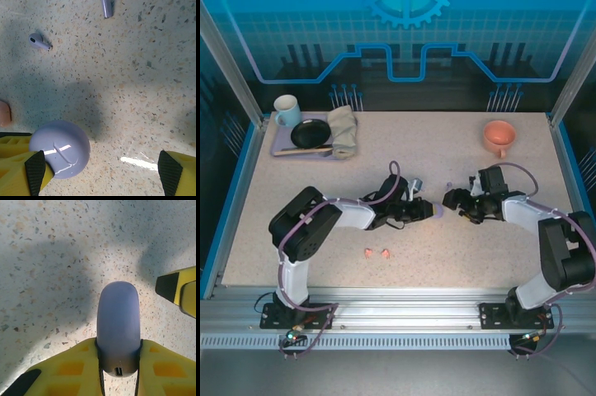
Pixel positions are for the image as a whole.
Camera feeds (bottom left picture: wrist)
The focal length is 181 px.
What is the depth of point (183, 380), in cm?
5.8
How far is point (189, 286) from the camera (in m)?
0.095
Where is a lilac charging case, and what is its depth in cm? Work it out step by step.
Position in the image: (118, 317)
Endpoints: (118, 281), (118, 376)
Size in pixels = 376 - 281 = 95 px
Physical size: about 4.4 cm
Distance = focal length * physical size / size in pixels = 181 * 4.4 / 95 = 8.4 cm
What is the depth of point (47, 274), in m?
0.104
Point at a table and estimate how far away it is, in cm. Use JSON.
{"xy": [38, 242], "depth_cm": 10.0}
